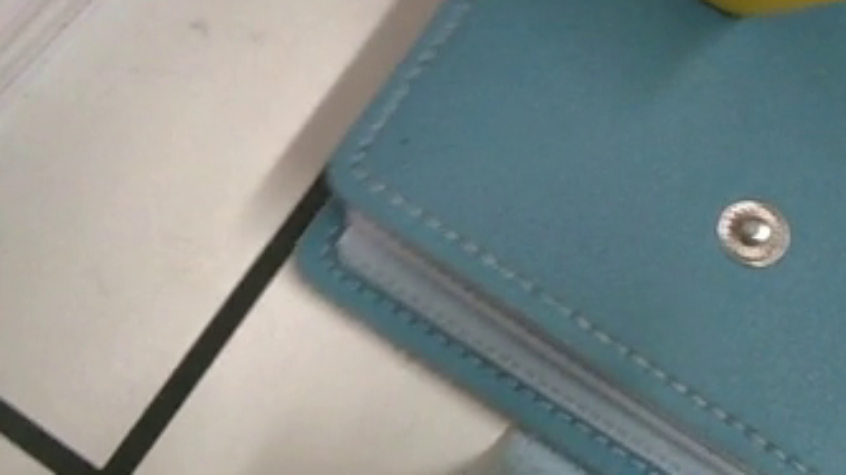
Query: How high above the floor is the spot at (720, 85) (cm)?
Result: approximately 2 centimetres
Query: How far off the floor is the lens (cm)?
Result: approximately 15 centimetres
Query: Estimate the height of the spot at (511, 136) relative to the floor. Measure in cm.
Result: approximately 2 centimetres
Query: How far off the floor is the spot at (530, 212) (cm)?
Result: approximately 2 centimetres
